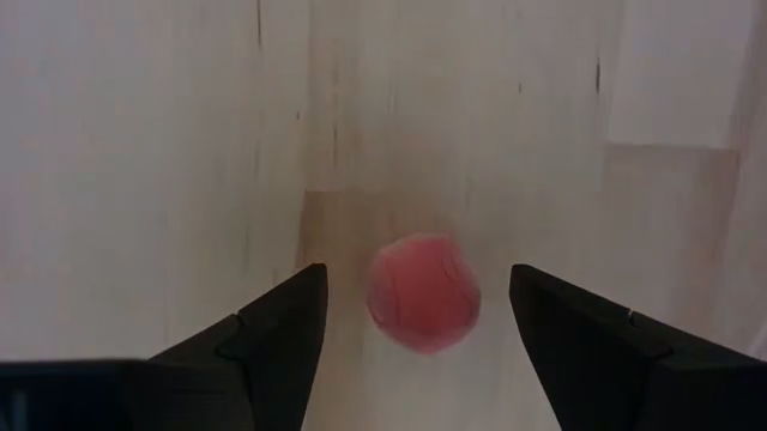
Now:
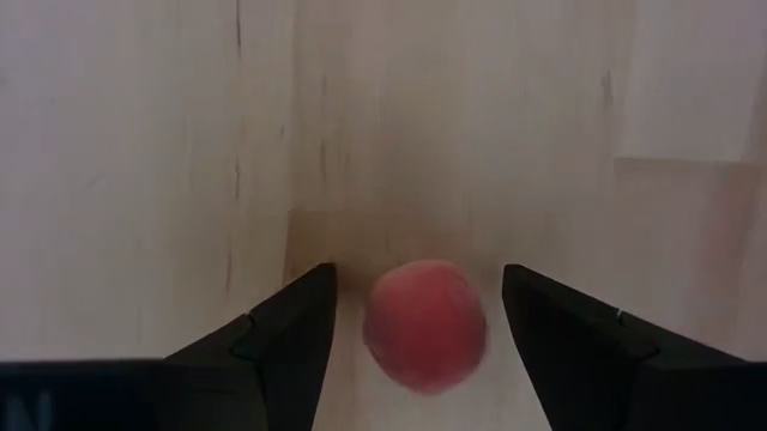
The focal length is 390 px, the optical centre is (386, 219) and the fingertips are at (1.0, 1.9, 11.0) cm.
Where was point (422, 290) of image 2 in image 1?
[423, 261]
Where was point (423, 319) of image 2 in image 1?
[424, 285]
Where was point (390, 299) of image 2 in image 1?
[394, 270]
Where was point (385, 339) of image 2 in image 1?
[386, 306]
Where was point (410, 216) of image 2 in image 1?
[413, 197]
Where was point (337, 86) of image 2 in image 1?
[348, 78]
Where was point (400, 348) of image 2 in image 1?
[400, 313]
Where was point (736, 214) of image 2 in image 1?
[719, 197]
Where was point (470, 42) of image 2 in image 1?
[471, 41]
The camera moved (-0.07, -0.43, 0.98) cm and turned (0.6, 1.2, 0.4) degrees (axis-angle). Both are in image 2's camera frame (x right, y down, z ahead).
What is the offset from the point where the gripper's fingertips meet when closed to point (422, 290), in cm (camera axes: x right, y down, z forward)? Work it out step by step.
Same point in image 1: (423, 261)
Lens distortion: small
Corrected for the turn = (423, 261) rotated by (-0.6, -1.2, -0.4) degrees = (415, 265)
Shift in y = 265 - 290 = -25 px
Pixels from centre = 265 - 219 = 46 px
Depth = (focal length × move down - pixels from centre × move ahead) / shift = (390 × (-0.43) - 46 × 0.98) / (-25) = (-167.7 - 45.08) / (-25) = -212.78 / (-25) = 8.5 cm
Right of the camera = (x - centre x) × depth / focal length = (422 - 386) × 8.5 / 390 = 0.8 cm
Down from the camera = (y - centre y) × depth / focal length = (290 - 219) × 8.5 / 390 = 1.5 cm
From the fingertips = (right, down, depth) - fingertips = (0.8, 1.5, 8.5) - (1.0, 1.9, 11.0) = (-0.2, -0.4, -2.5) cm
Between the fingers? maybe
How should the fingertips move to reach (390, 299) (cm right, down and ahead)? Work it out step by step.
Same point in image 1: (394, 270)
Lens distortion: small
Corrected for the turn = (394, 270) rotated by (-0.6, -1.2, -0.4) degrees = (386, 274)
Shift in y = 274 - 299 = -25 px
Pixels from centre = 274 - 219 = 55 px
Depth = (focal length × move down - pixels from centre × move ahead) / shift = (390 × (-0.43) - 55 × 0.98) / (-25) = (-167.7 - 53.9) / (-25) = -221.6 / (-25) = 8.9 cm
Right of the camera = (x - centre x) × depth / focal length = (390 - 386) × 8.9 / 390 = 0.1 cm
Down from the camera = (y - centre y) × depth / focal length = (299 - 219) × 8.9 / 390 = 1.8 cm
From the fingertips = (right, down, depth) - fingertips = (0.1, 1.8, 8.9) - (1.0, 1.9, 11.0) = (-0.9, -0.1, -2.1) cm
Between the fingers? yes
